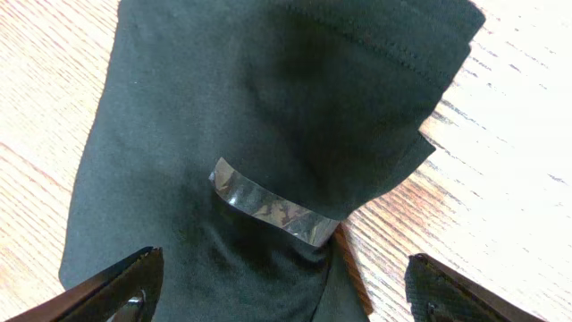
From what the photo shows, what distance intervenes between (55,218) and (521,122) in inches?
10.51

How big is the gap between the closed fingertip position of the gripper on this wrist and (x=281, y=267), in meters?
0.033

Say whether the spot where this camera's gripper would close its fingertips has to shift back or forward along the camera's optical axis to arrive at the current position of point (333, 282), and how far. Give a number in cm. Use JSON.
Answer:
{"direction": "forward", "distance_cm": 3.4}

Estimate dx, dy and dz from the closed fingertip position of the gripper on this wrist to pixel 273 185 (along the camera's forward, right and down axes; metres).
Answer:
(0.009, -0.004, -0.025)

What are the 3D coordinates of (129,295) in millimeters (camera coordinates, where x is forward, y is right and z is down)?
(76, -42, 35)

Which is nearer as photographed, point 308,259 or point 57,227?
point 308,259

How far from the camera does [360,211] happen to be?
0.128 m

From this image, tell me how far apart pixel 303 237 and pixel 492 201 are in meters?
0.075

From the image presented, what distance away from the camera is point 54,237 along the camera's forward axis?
0.202 metres

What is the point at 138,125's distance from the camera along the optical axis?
0.147m

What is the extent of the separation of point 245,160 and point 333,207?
1.45 inches

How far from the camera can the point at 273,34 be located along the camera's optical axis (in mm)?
108

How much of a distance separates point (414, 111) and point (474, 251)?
0.063m

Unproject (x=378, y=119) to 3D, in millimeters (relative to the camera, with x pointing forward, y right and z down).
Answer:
(108, 34, -16)

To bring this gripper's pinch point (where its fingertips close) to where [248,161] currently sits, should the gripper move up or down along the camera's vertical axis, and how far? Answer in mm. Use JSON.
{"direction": "up", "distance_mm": 34}

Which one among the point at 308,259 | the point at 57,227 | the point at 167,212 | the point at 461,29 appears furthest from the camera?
the point at 57,227

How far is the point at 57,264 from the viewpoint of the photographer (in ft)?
0.675

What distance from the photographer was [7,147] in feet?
0.655

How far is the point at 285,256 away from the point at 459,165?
8.0 centimetres

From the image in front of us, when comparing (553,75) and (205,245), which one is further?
(205,245)

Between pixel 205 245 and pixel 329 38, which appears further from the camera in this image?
pixel 205 245

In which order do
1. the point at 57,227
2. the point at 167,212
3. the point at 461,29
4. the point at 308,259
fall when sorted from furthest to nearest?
the point at 57,227, the point at 167,212, the point at 308,259, the point at 461,29

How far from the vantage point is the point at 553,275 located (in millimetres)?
109

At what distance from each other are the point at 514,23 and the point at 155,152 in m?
0.159

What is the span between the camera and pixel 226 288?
0.136 metres

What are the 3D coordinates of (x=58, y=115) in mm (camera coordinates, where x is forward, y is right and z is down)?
(179, -142, -29)

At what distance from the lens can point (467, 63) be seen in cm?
10.6
